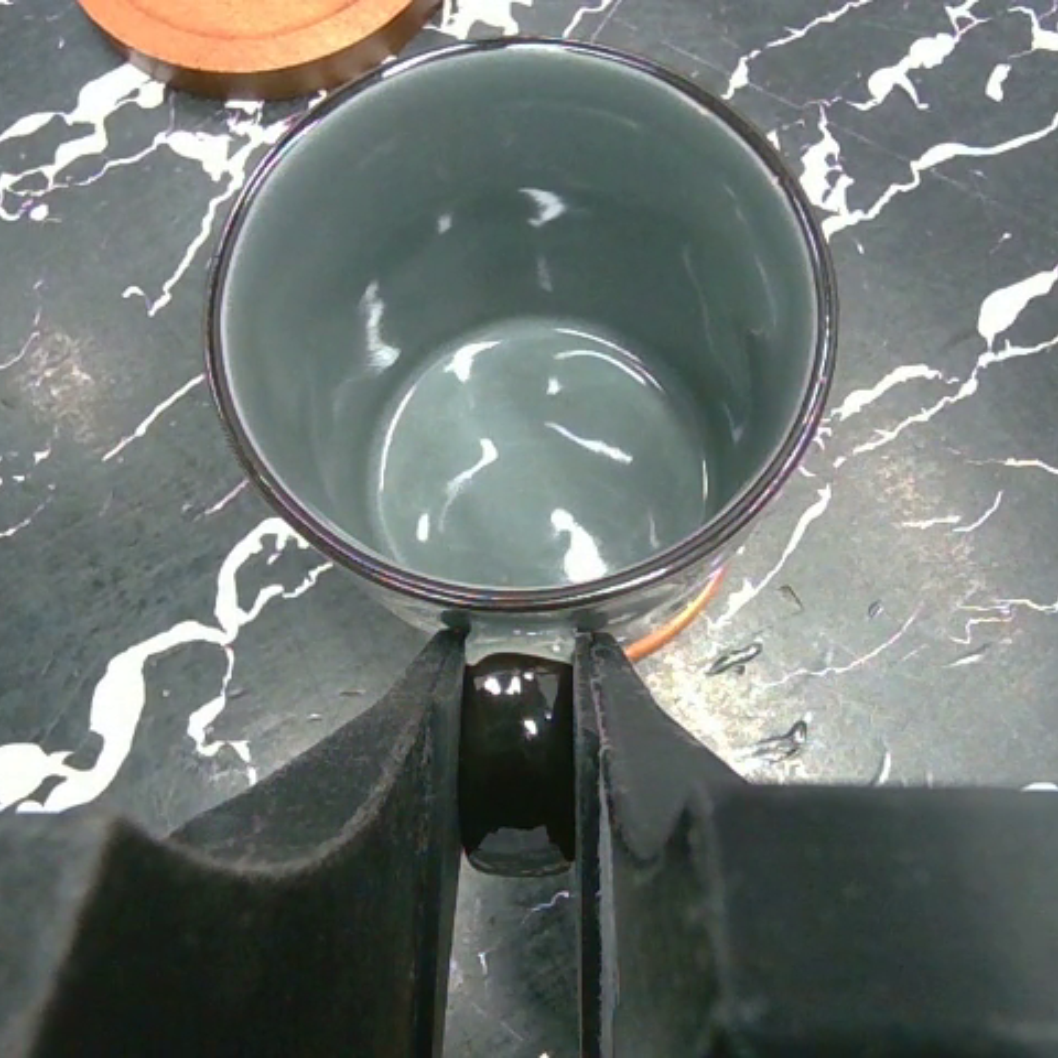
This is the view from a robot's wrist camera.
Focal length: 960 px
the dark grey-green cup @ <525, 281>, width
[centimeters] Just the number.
8.9

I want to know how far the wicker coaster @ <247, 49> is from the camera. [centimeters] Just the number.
24.6

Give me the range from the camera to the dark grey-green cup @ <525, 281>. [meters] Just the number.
0.179

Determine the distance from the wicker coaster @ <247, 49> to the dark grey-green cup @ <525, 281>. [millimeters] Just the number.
128

